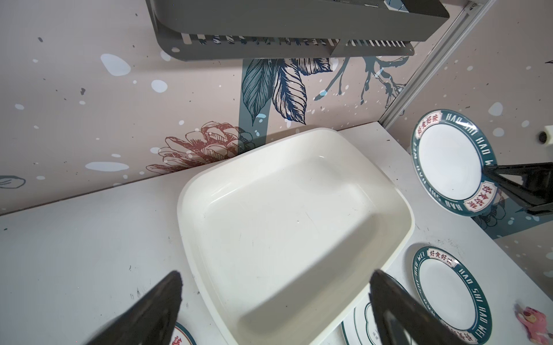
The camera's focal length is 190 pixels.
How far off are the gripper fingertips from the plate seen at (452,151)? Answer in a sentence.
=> The straight-line distance between the gripper tips and the plate seen at (452,151) is 42.3 cm.
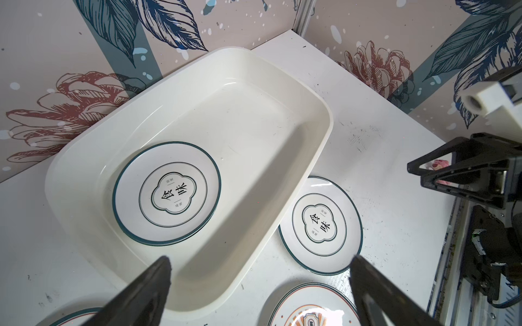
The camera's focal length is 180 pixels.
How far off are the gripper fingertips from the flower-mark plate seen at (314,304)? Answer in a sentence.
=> The straight-line distance between the gripper tips and the flower-mark plate seen at (314,304) is 30.4 cm.
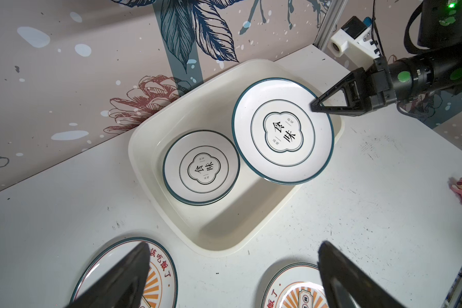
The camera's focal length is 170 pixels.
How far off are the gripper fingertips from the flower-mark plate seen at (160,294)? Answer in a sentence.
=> The straight-line distance between the gripper tips and the flower-mark plate seen at (160,294) is 32.2 cm.
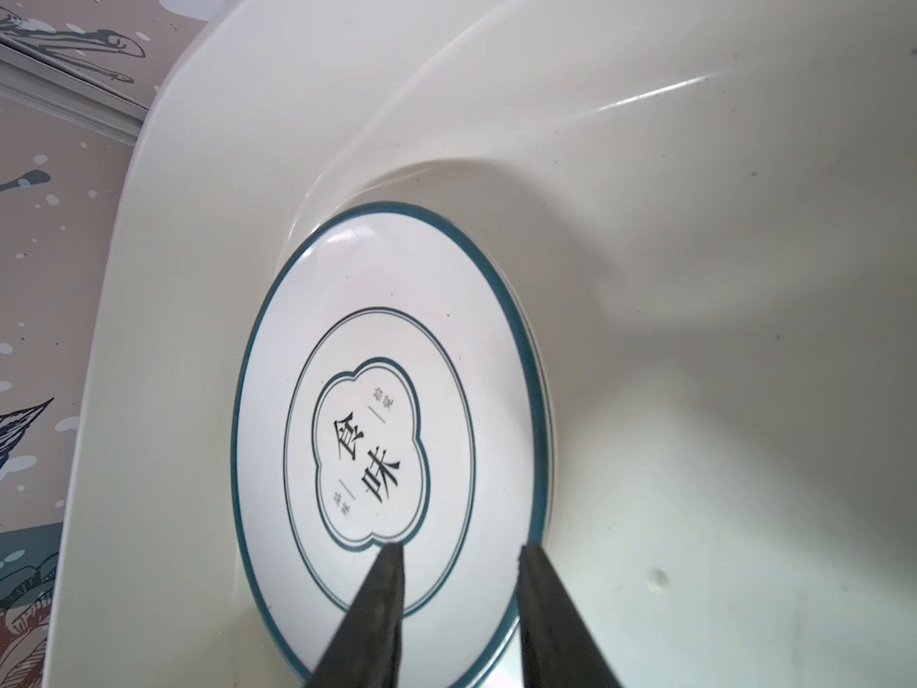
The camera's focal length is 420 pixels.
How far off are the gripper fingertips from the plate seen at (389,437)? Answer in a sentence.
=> The straight-line distance between the gripper tips and the plate seen at (389,437) is 8.0 cm.
